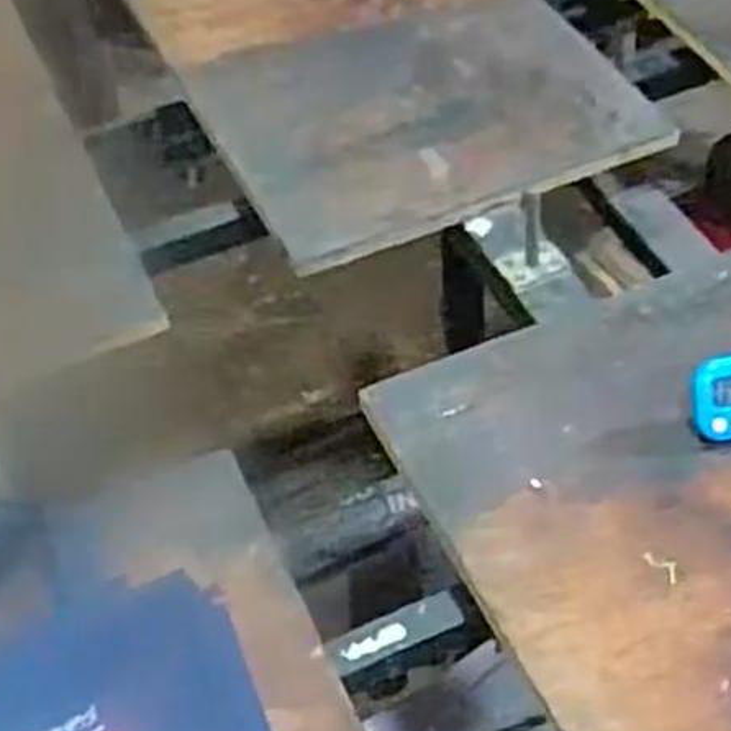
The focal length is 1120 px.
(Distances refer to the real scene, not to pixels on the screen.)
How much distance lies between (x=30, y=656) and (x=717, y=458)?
51.6 cm

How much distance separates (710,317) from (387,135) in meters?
0.424

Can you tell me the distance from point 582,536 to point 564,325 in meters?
0.223

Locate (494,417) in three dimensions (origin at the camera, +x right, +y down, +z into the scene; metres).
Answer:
(0.103, 0.042, 0.885)

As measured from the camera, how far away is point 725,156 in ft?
6.294

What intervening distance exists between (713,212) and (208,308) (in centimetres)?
102.1

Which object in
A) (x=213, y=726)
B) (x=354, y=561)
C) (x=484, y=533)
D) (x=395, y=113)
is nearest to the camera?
(x=213, y=726)

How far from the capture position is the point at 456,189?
1.113m

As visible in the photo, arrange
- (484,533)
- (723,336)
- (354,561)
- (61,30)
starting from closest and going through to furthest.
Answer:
(484,533) → (723,336) → (354,561) → (61,30)

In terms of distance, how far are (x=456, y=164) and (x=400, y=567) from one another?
82.9 cm

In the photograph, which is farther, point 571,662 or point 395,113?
point 395,113

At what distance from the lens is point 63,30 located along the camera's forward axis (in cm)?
256.9

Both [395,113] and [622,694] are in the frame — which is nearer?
[622,694]

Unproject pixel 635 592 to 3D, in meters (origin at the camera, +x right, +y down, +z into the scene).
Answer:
(0.189, 0.158, 0.758)

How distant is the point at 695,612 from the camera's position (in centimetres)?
73.7

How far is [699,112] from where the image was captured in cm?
193.7

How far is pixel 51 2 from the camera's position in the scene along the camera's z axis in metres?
2.535

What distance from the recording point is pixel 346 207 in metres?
1.126

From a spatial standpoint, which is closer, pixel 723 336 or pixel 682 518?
pixel 682 518

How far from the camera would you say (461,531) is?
0.789 meters

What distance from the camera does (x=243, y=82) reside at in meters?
1.282

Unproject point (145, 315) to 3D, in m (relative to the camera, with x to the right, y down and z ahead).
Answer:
(-0.197, -0.040, 1.066)

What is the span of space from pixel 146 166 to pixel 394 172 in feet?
1.491
